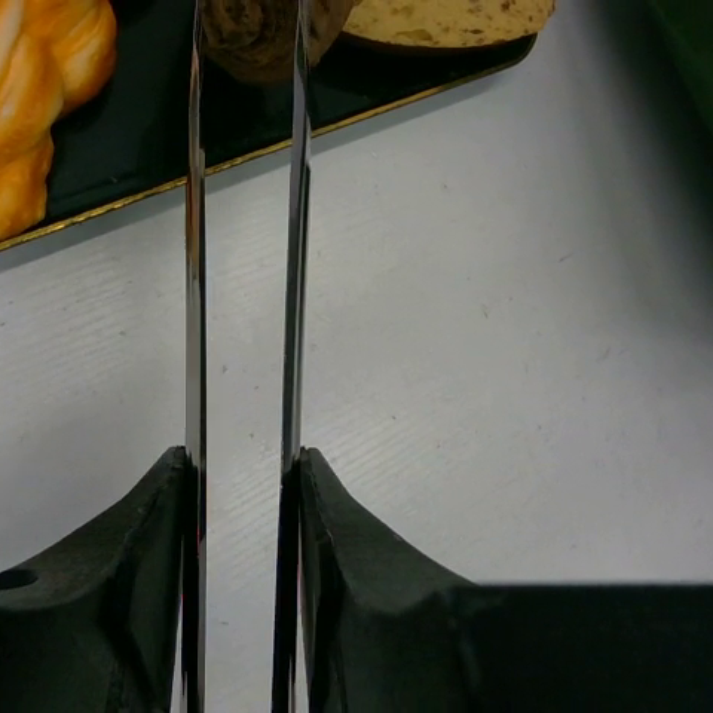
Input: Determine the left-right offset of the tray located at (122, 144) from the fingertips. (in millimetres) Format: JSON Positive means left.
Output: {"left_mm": 57}
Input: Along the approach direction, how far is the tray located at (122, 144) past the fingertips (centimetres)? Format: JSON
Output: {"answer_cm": 14.1}
